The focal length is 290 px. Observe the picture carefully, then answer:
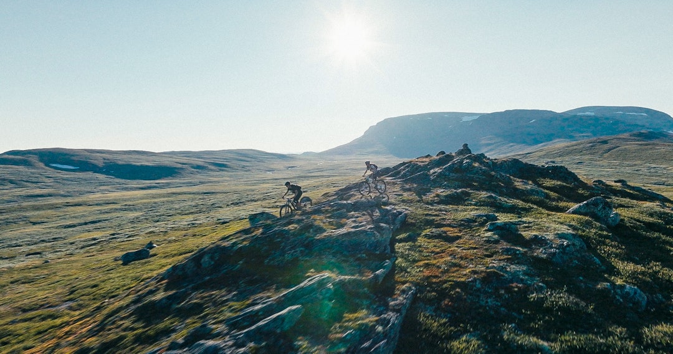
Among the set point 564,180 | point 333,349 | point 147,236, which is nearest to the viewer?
point 333,349

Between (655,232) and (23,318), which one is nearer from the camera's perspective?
(655,232)

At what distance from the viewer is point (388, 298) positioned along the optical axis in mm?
16734

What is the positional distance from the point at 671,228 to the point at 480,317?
890 inches

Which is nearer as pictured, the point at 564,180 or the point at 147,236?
the point at 564,180

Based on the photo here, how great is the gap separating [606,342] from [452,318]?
628cm

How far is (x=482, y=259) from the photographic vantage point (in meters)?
19.8

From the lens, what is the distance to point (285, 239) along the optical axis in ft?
87.2

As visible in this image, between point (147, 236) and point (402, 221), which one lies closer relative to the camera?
point (402, 221)

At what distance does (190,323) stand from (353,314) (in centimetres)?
1002

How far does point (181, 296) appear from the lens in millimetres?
21391

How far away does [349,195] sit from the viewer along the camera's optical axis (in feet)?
134

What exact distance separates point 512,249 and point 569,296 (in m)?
4.94

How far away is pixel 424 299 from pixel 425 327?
83.0 inches

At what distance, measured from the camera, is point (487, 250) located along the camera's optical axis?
20.9 m

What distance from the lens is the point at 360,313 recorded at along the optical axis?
15602mm

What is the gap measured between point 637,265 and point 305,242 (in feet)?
75.0

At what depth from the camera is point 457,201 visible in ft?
112

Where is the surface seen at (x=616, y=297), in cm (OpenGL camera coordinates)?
(1494, -643, -1532)

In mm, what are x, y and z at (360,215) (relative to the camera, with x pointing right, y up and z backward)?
(2589, -4136, -31000)

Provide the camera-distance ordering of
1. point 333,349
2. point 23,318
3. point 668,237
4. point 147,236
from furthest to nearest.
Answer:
point 147,236, point 23,318, point 668,237, point 333,349

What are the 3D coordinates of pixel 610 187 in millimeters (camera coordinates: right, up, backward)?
(38046, -1511, -39812)

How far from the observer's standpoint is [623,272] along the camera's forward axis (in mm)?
17406
